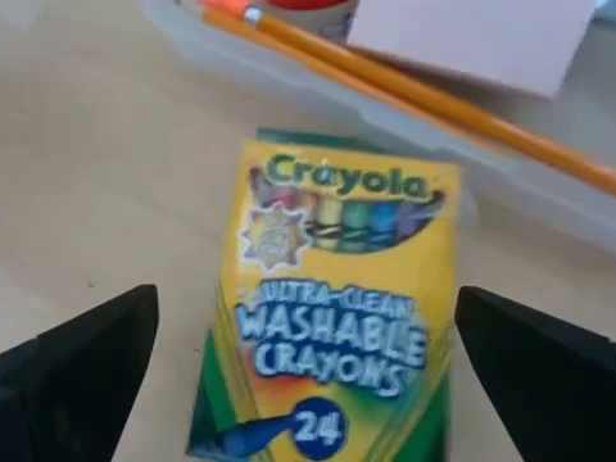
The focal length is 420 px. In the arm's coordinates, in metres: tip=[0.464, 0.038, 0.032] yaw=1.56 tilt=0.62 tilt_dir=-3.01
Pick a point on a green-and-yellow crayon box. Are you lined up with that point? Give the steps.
Green-and-yellow crayon box: at (322, 386)
Going straight down, the gripper lands at: (317, 309)
Error right in the image ~ 0.001 m
Error up in the image ~ -0.023 m
Image right, in the arm's axes = (cos(yaw), sin(yaw)) = (cos(1.56), sin(1.56)) = (0.011, 1.000)
Image up, in the arm's axes = (-sin(yaw), cos(yaw)) = (-1.000, 0.011)
Move = error right * image right + error up * image up = 0.001 * (0.011, 1.000) + (-0.023) * (-1.000, 0.011) = (0.023, 0.001) m
New position = tip + move = (0.464, 0.038) + (0.023, 0.001) = (0.487, 0.039) m
Distance to move = sqrt(0.023**2 + 0.001**2) = 0.023 m
Lined up (within 0.02 m)? 0.023 >= 0.02, so no
